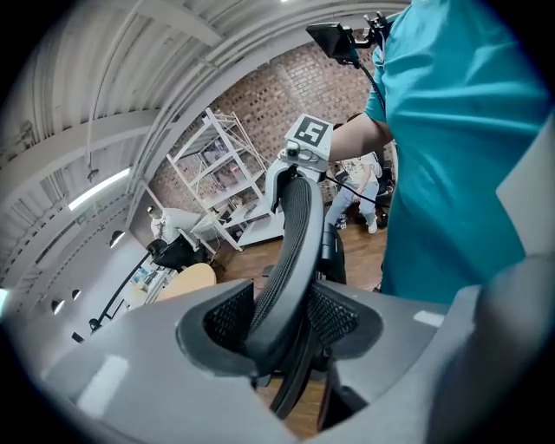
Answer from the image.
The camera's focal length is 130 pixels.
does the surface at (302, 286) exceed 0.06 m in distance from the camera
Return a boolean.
True
